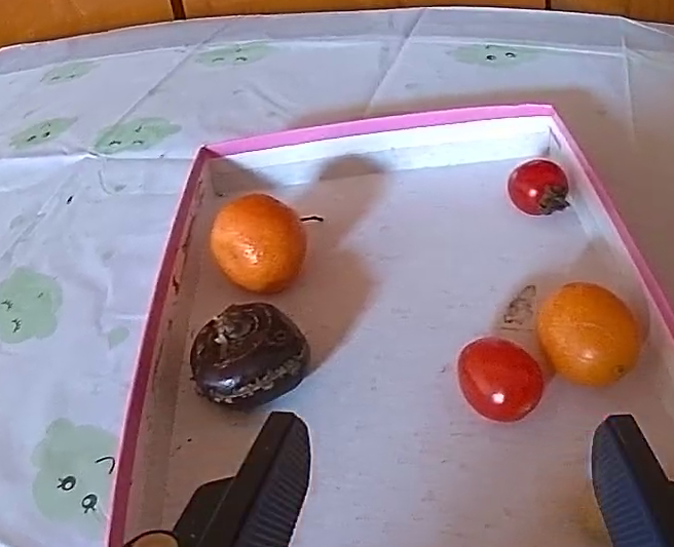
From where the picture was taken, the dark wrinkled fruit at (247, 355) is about 22.0 cm away.
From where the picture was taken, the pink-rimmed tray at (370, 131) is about 32.0 cm away.
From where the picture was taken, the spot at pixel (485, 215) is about 29.2 cm away.
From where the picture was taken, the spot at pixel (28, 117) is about 49.0 cm away.
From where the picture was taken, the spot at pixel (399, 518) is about 19.1 cm away.
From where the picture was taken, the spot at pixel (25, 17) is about 67.4 cm away.
